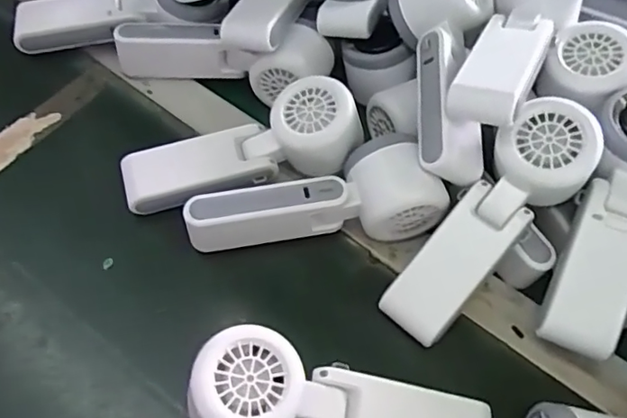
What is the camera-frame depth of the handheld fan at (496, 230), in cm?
34.7
